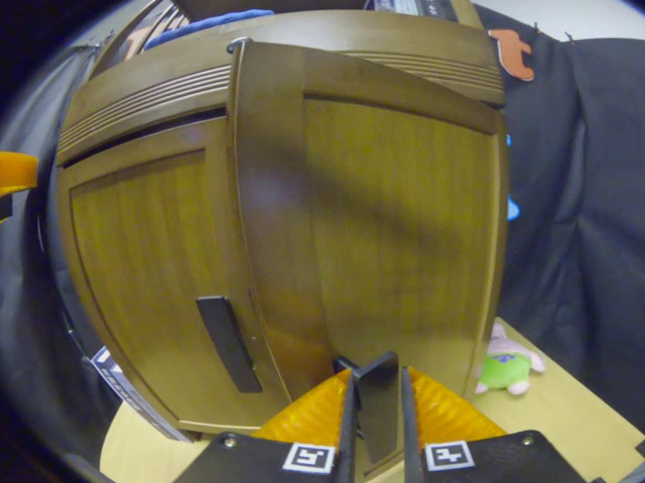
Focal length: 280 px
Q: What is the depth value of the spot at pixel [579, 208] (metres)? Return JSON.
A: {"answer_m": 0.482}
Q: For the log: distance between the spot at pixel [415, 407] and the spot at pixel [588, 198] (metres)? Return JSON.
A: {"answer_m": 0.781}
Q: How much distance separates the camera from the spot at pixel [321, 418] (metres)? Return JSON.
A: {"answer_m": 0.086}
